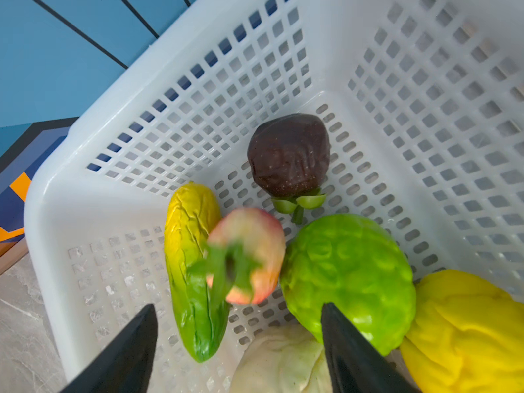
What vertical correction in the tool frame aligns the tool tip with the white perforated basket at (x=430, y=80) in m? 0.08 m up
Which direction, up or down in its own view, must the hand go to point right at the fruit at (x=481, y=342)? down
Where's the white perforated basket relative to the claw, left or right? right
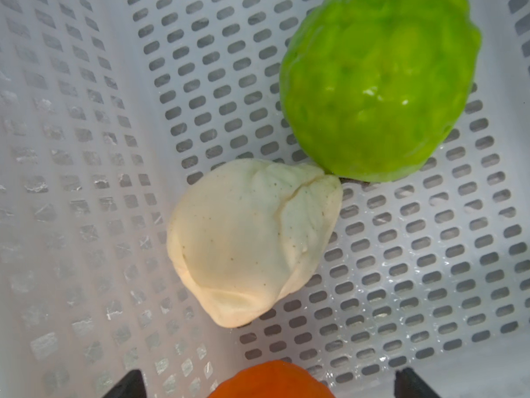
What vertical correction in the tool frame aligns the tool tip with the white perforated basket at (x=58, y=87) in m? 0.08 m up
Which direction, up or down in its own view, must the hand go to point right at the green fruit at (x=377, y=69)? up
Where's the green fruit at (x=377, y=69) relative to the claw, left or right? right
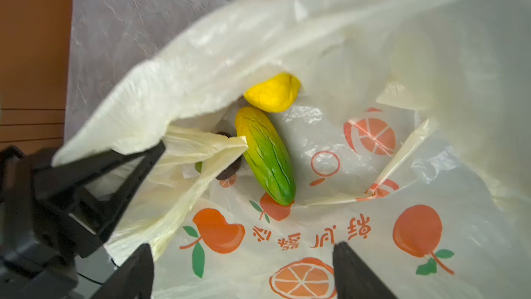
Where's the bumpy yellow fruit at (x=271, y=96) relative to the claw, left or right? right
